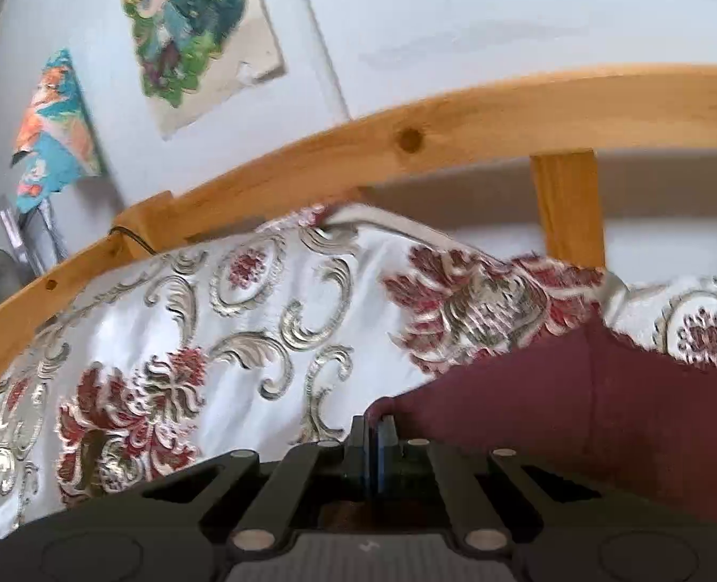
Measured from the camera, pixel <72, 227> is 85cm away.
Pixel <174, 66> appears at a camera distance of 44cm.
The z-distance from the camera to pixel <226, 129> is 45cm.
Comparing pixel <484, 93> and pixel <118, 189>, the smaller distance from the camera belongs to pixel <484, 93>.
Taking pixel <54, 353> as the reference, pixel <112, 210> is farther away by 40cm.
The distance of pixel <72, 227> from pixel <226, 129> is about 72cm.
